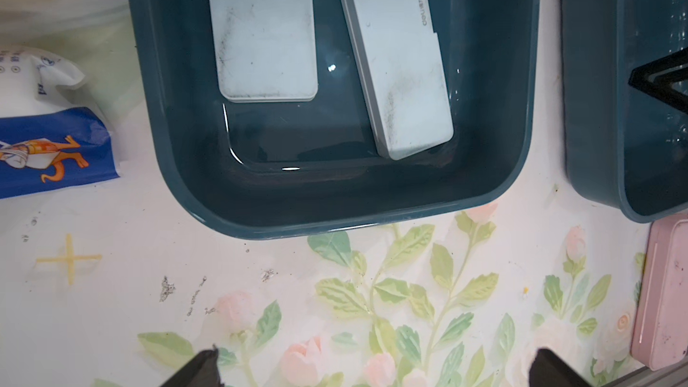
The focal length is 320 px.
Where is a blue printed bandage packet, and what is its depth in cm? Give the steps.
Location: (14, 141)
Opposite edges: (23, 47), (23, 193)
Size in pixels = 193 - 47 = 146 px
Physical size ~ 7.5 cm
Distance = focal length * physical size / size in pixels = 320 * 7.5 / 146 = 16.4 cm
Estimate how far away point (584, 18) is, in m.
0.304
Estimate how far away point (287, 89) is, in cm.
21.5
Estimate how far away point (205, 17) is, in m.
0.214
